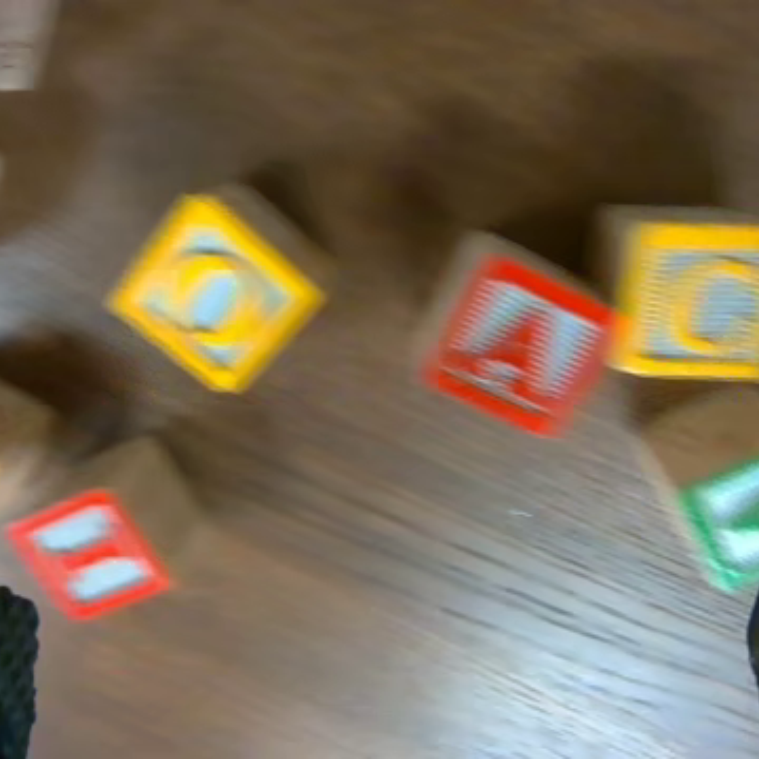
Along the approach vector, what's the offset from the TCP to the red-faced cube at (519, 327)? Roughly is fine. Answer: Approx. 5 cm.
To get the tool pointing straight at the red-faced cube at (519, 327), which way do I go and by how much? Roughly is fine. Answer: The offset is 3 cm right and 2 cm up.
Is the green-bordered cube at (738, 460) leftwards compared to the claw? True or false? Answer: False
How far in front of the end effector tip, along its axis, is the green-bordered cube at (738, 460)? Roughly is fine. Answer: Something like 5 cm.
